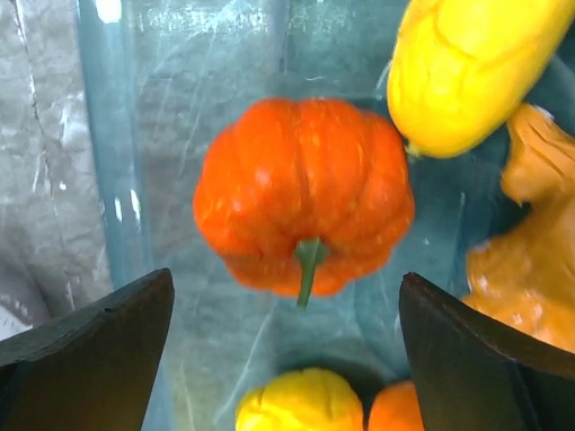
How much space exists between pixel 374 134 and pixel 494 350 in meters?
0.085

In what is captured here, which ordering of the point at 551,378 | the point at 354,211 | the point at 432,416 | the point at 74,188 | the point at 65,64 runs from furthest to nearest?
1. the point at 74,188
2. the point at 65,64
3. the point at 354,211
4. the point at 432,416
5. the point at 551,378

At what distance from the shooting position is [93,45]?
0.221m

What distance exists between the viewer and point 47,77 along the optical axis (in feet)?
0.772

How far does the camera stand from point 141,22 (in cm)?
20.9

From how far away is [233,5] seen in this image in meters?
0.194

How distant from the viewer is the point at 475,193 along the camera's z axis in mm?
188

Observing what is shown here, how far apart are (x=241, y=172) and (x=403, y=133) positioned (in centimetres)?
5.4

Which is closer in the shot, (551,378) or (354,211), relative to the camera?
(551,378)

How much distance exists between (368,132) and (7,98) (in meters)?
0.212

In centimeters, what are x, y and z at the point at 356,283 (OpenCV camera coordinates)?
(3.5, 3.4, 22.0)

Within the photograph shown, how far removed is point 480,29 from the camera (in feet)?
0.390

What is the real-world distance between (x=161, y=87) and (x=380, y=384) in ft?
0.625

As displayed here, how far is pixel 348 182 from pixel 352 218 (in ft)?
0.041

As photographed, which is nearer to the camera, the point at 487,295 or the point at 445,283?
the point at 487,295

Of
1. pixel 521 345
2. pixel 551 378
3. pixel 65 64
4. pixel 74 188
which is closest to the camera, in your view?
pixel 551 378

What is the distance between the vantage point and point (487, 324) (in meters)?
0.095

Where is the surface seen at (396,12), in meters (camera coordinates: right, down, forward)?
(0.043, -0.080, 0.176)

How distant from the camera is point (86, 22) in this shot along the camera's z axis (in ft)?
0.716

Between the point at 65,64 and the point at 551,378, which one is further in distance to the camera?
the point at 65,64

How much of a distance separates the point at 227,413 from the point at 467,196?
0.199m

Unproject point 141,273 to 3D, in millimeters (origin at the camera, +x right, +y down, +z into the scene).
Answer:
(-86, 34, 262)

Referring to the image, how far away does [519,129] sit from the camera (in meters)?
0.149
